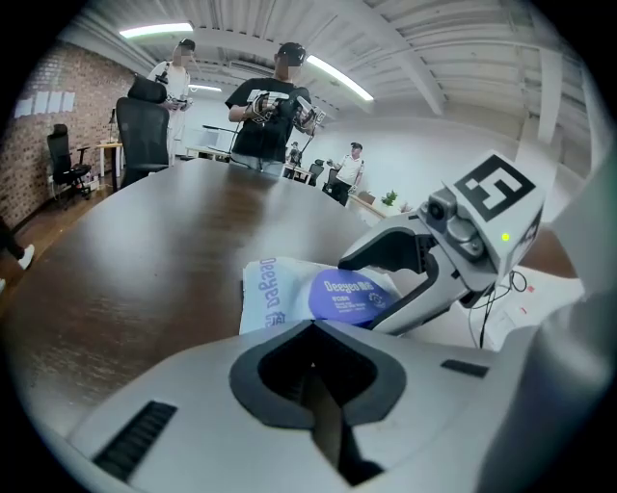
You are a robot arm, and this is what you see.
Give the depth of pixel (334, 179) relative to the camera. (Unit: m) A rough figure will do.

About 2.9 m.

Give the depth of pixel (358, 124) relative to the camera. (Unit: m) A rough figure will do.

About 2.9 m.

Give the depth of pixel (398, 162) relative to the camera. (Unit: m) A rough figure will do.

About 2.1 m.

